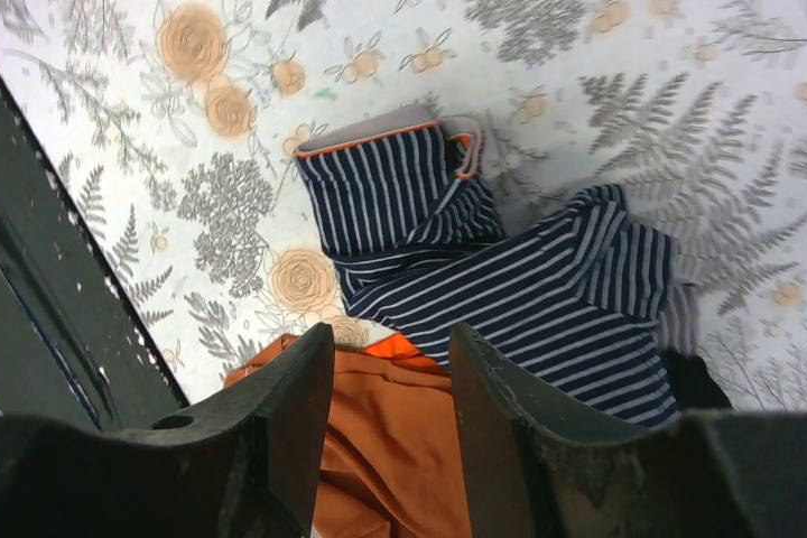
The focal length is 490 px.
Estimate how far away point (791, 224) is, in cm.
26.3
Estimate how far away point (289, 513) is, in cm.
8.8
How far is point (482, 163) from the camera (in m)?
0.270
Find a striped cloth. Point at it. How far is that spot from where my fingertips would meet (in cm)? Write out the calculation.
Where the fingertips would meet: at (390, 334), depth: about 14.9 cm
Striped cloth: at (555, 290), depth: about 22.2 cm
Forward = object depth - fingertip depth = 22.2 - 14.9 = 7.3 cm
Right of the fingertips: about 7.5 cm
Down from the fingertips: about -1.1 cm
Straight-line distance = sqrt(forward^2 + right^2 + down^2) = sqrt(7.3^2 + 7.5^2 + (-1.1)^2) = 10.5 cm
